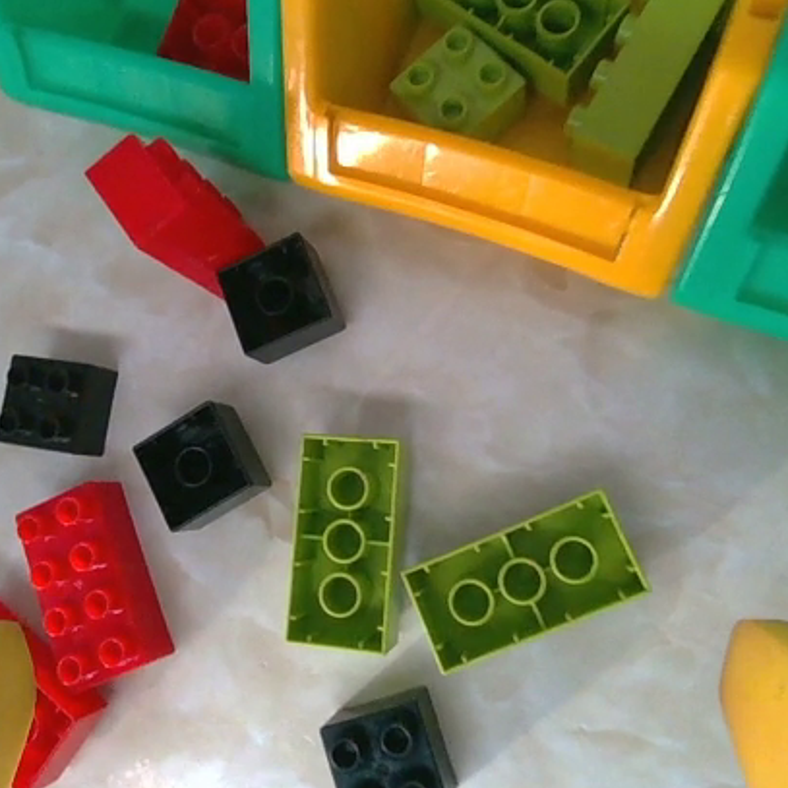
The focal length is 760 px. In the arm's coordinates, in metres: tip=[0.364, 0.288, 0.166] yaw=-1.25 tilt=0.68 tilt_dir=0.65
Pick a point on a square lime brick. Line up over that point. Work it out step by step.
Square lime brick: at (564, 566)
Going straight down, the gripper lands at: (490, 578)
Error right in the picture ≈ 0.021 m
Error up in the picture ≈ 0.003 m
Picture right, in the arm's axes = (cos(yaw), sin(yaw)) = (cos(-1.25), sin(-1.25)) = (0.315, -0.949)
Picture up, in the arm's axes = (-sin(yaw), cos(yaw)) = (0.949, 0.315)
Move = error right × picture right + error up × picture up = 0.021 × (0.315, -0.949) + 0.003 × (0.949, 0.315) = (0.009, -0.019) m
Goal = tip + move = (0.364, 0.288) + (0.009, -0.019) = (0.373, 0.269) m
Length of the move = √(0.009² + (-0.019)²) = 0.021 m
Lined up already (within 0.02 m)? 0.021 ≥ 0.02, so no
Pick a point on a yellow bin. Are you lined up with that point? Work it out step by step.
Yellow bin: at (355, 30)
Going straight down, the gripper lands at: (490, 578)
Error right in the picture ≈ -0.032 m
Error up in the picture ≈ 0.161 m
Picture right, in the arm's axes = (cos(yaw), sin(yaw)) = (cos(-1.25), sin(-1.25)) = (0.315, -0.949)
Picture up, in the arm's axes = (-sin(yaw), cos(yaw)) = (0.949, 0.315)
Move = error right × picture right + error up × picture up = -0.032 × (0.315, -0.949) + 0.161 × (0.949, 0.315) = (0.143, 0.081) m
Goal = tip + move = (0.364, 0.288) + (0.143, 0.081) = (0.507, 0.369) m
Length of the move = √(0.143² + 0.081²) = 0.164 m
Lined up (within 0.02 m)? 0.164 ≥ 0.02, so no
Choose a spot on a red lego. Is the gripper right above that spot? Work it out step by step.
Red lego: at (105, 620)
Going straight down, the gripper lands at: (490, 578)
Error right in the picture ≈ -0.124 m
Error up in the picture ≈ -0.016 m
Picture right, in the arm's axes = (cos(yaw), sin(yaw)) = (cos(-1.25), sin(-1.25)) = (0.315, -0.949)
Picture up, in the arm's axes = (-sin(yaw), cos(yaw)) = (0.949, 0.315)
Move = error right × picture right + error up × picture up = -0.124 × (0.315, -0.949) + (-0.016) × (0.949, 0.315) = (-0.054, 0.113) m
Goal = tip + move = (0.364, 0.288) + (-0.054, 0.113) = (0.310, 0.401) m
Length of the move = √((-0.054)² + 0.113²) = 0.125 m
Lined up (within 0.02 m)? 0.125 ≥ 0.02, so no
